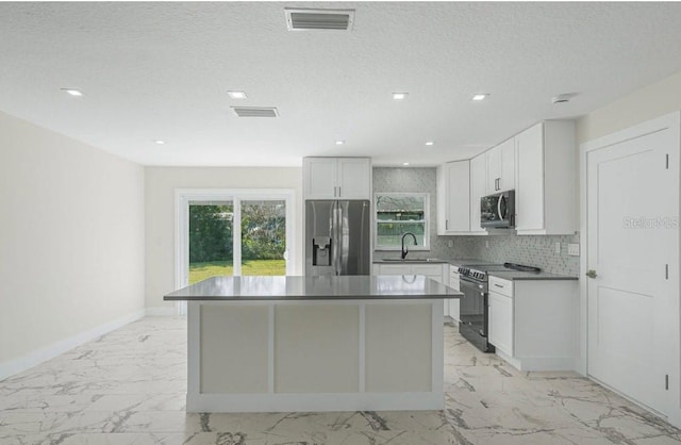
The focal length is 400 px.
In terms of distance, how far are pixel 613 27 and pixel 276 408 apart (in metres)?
3.18

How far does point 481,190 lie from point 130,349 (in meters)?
4.77

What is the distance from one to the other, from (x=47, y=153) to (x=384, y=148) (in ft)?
12.3

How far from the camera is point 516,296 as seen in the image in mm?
3912

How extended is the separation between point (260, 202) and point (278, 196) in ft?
1.04

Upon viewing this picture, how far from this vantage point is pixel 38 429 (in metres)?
2.74

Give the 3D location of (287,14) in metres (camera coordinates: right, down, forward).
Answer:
(-0.25, -1.01, 1.96)

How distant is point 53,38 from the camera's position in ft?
7.15

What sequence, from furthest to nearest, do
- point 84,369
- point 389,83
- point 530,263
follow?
point 530,263 → point 84,369 → point 389,83

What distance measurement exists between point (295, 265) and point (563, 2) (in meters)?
5.30

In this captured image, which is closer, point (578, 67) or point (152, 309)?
point (578, 67)

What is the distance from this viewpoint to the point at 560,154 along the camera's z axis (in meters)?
3.84

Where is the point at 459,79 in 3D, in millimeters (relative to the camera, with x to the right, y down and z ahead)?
(816, -984, 2779)

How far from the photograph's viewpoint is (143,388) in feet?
11.4

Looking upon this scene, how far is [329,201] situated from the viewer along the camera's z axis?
18.4 feet

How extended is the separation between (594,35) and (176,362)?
4.43 m

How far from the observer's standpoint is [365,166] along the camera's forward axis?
223 inches

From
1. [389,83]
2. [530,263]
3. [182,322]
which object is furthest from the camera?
[182,322]

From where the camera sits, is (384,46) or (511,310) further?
(511,310)

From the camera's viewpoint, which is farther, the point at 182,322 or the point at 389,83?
the point at 182,322

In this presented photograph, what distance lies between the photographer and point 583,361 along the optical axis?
3.72 m

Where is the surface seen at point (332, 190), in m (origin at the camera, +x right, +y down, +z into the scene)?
(-0.11, -0.45, 5.64)

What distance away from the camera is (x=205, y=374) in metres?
3.03
